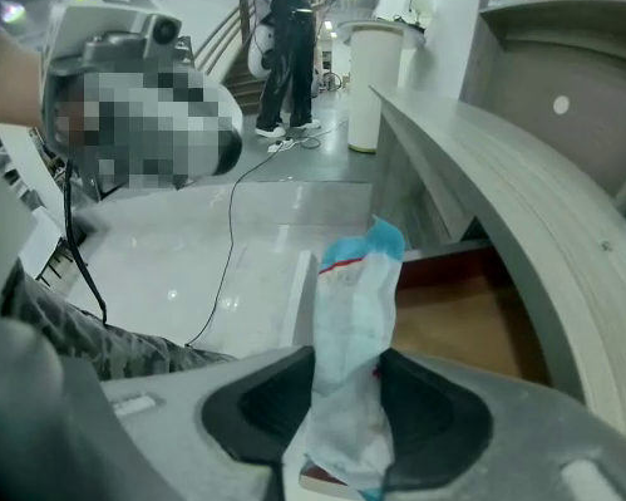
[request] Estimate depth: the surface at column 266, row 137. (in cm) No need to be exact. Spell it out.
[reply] One hundred thirty-six centimetres
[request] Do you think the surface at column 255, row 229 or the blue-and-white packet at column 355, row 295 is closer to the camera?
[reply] The blue-and-white packet at column 355, row 295
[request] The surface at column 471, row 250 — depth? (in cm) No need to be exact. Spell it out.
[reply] Thirteen centimetres
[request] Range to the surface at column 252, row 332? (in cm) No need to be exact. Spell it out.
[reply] Seventy-four centimetres
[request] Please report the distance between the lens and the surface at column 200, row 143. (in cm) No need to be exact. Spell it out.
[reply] Seven centimetres
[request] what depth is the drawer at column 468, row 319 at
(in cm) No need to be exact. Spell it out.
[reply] Fourteen centimetres
